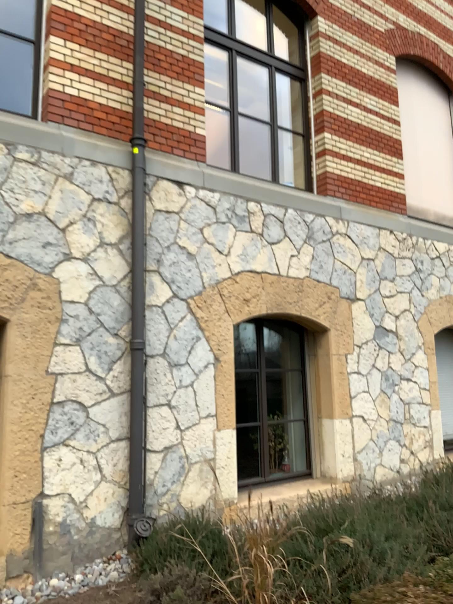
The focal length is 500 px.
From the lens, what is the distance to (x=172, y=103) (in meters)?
4.96

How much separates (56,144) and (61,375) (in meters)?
1.83

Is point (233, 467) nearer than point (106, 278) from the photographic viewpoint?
No

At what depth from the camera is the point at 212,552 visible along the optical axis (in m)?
3.41

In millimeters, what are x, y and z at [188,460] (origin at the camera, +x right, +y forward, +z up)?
(-314, 4305, -1406)

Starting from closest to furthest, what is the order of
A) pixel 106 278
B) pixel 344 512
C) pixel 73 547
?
pixel 344 512 → pixel 73 547 → pixel 106 278

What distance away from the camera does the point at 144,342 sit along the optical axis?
423 centimetres

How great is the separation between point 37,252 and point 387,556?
122 inches

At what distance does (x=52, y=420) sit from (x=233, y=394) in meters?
1.79

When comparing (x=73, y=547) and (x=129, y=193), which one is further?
(x=129, y=193)

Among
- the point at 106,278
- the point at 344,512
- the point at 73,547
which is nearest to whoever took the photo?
the point at 344,512

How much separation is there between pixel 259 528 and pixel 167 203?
2889mm

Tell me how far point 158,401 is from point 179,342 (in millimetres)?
543

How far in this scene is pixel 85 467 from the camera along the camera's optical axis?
381 centimetres

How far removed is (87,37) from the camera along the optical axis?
4.45 meters

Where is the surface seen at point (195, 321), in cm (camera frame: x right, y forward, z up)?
(-27, 457, -23)

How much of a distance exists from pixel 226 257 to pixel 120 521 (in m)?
2.48

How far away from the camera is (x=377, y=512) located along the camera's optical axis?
11.3ft

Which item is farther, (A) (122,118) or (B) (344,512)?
(A) (122,118)

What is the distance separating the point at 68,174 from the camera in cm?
406

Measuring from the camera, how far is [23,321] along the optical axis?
369cm

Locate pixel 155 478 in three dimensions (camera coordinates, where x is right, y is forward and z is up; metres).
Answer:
(-0.57, 4.11, -1.49)

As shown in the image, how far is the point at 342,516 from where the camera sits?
332 centimetres
